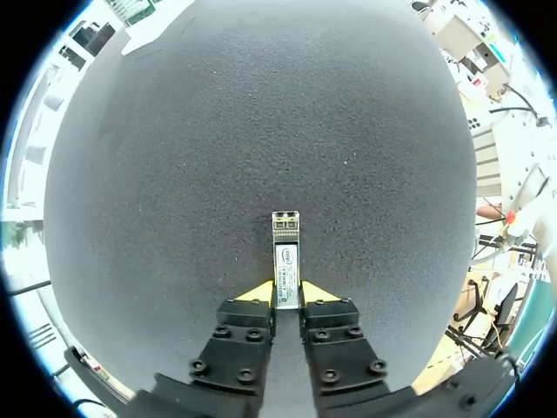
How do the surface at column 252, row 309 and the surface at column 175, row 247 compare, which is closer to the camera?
The surface at column 252, row 309
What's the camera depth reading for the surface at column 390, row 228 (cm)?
9.9 centimeters
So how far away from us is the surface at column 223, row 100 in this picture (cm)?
9.9 centimeters
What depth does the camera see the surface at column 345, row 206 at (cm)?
9.8 centimeters
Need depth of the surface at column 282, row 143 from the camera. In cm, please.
9.9 centimeters
